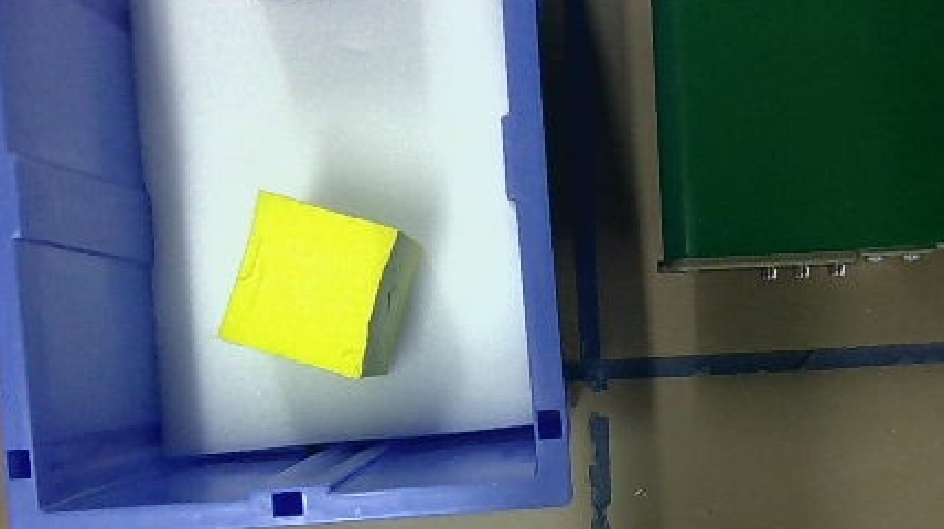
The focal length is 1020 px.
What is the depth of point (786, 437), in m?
0.50
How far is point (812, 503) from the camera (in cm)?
49.8
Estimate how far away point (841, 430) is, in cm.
49.6
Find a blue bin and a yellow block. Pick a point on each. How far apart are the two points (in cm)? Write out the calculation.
Blue bin: at (91, 474), depth ≈ 40.7 cm
Yellow block: at (323, 289), depth ≈ 40.7 cm
Gap in the image plane ≈ 11.8 cm
Depth gap = 40.7 - 40.7 = 0.0 cm
Total distance = √(gap in the image plane² + depth gap²) = √(11.8² + 0.0²) = 11.8 cm
